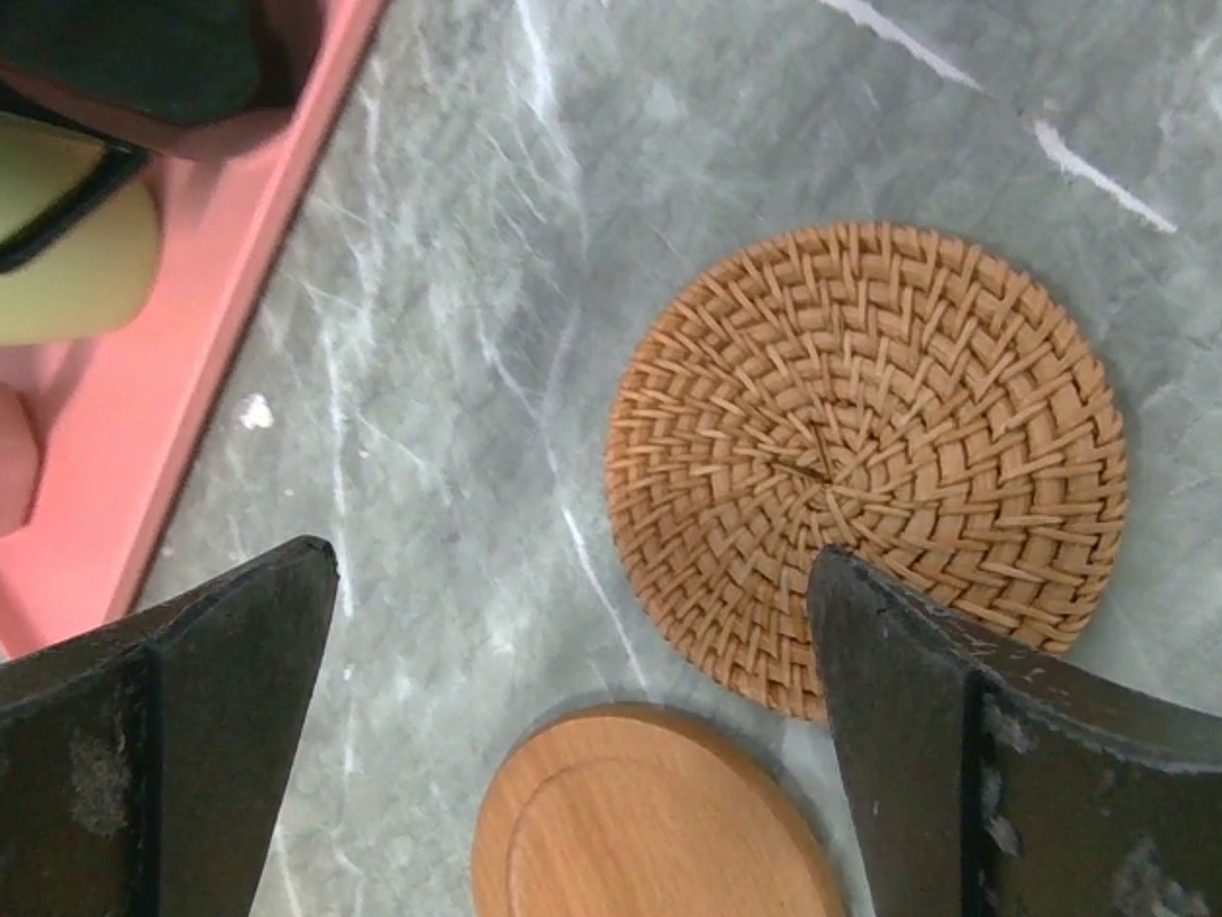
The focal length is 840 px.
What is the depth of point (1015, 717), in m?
0.074
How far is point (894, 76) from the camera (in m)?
0.161
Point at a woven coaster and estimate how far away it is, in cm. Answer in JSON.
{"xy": [861, 407], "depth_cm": 15.7}
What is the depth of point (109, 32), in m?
0.185
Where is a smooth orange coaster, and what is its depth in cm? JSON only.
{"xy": [640, 820], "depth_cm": 18.0}
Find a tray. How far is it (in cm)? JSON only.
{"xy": [119, 391], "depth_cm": 28.6}
